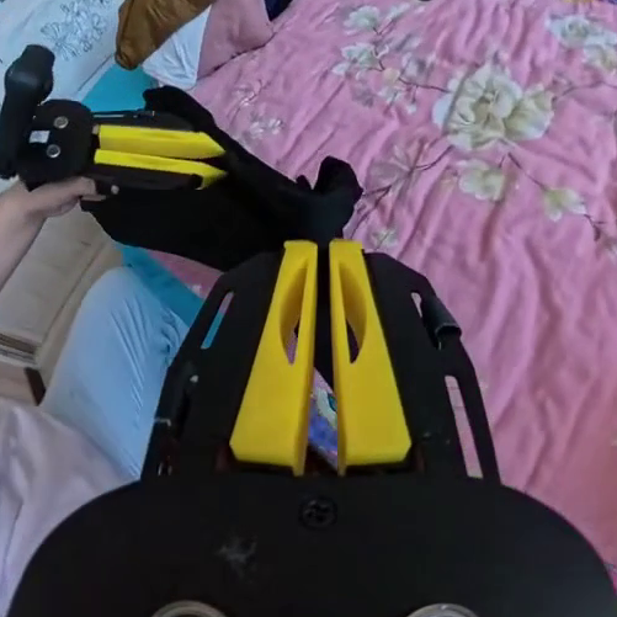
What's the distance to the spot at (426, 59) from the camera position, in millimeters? 456mm.
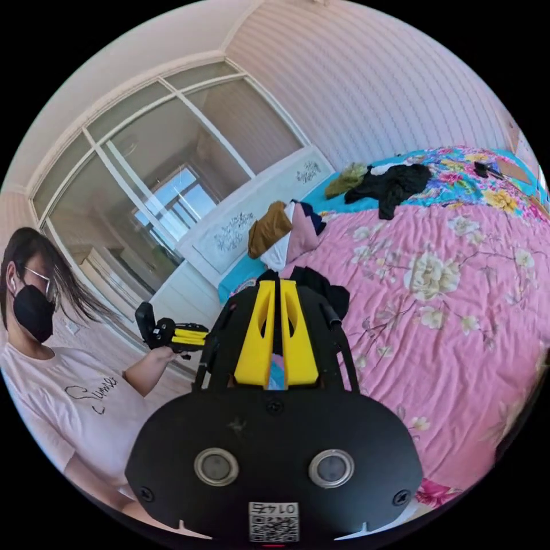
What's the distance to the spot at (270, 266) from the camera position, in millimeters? 905mm.
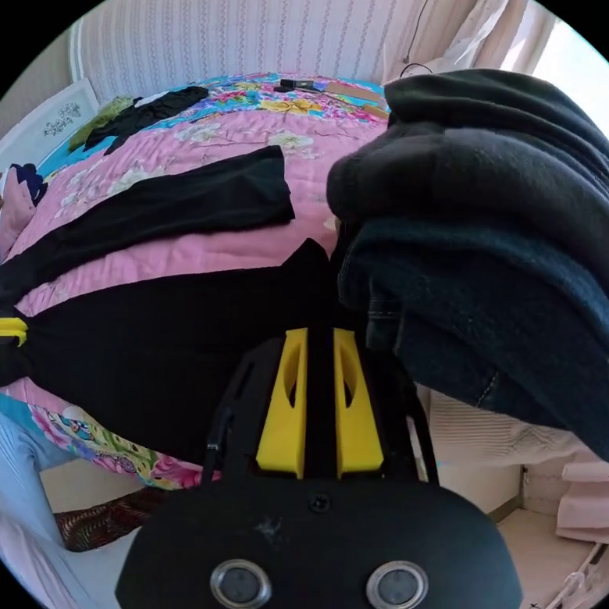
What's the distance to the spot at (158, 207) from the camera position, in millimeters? 290mm.
